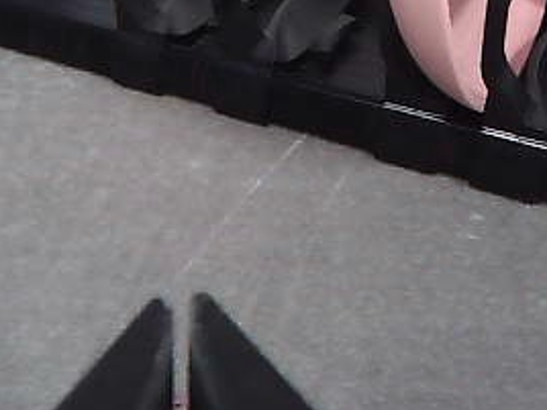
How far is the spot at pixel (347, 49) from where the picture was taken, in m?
Roughly 0.405 metres.
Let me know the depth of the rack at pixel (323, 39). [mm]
Roughly 394 millimetres.
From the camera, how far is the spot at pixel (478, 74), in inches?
Roughly 12.6 inches.
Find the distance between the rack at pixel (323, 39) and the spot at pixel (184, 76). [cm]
Roughly 6.4 centimetres.
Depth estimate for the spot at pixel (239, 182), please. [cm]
Roughly 34.0 centimetres.
